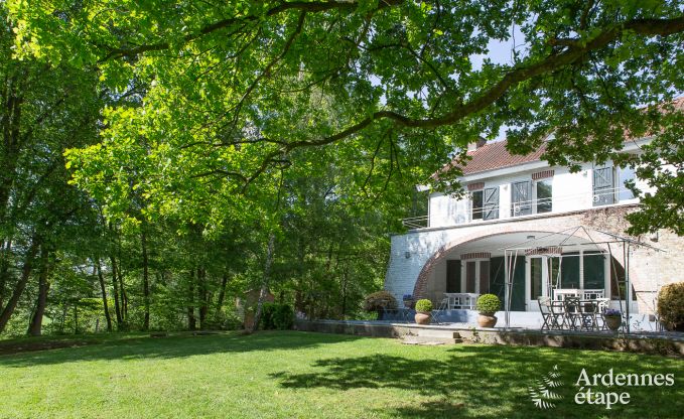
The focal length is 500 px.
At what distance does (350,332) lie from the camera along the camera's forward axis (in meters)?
17.3

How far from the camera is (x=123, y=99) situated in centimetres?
1844

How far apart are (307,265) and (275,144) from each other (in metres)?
10.4

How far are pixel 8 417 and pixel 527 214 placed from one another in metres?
18.7

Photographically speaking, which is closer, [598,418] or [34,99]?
[598,418]

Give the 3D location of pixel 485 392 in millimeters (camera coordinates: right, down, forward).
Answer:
(2138, 2733, 7457)

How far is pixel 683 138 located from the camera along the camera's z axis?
10125 mm

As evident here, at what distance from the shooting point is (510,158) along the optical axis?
2142 centimetres

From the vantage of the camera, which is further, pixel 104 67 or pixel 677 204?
pixel 677 204

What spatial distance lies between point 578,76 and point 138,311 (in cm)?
2223

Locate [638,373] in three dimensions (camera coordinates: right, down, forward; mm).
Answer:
(4967, 2746, 8367)

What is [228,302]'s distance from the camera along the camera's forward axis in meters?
27.9

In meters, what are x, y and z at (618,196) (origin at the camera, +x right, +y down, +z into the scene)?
(9.80, -0.45, 17.72)

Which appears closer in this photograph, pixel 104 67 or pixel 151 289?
pixel 104 67

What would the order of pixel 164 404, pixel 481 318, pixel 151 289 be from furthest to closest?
pixel 151 289
pixel 481 318
pixel 164 404

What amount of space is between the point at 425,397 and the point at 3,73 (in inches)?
645

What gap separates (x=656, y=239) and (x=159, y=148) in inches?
568

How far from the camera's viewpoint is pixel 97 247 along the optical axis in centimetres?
1630

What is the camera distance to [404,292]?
22.3 m

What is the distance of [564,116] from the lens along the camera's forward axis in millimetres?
9852

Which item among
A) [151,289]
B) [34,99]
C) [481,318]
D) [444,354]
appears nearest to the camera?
[444,354]

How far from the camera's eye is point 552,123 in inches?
392

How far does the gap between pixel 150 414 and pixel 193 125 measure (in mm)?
5343
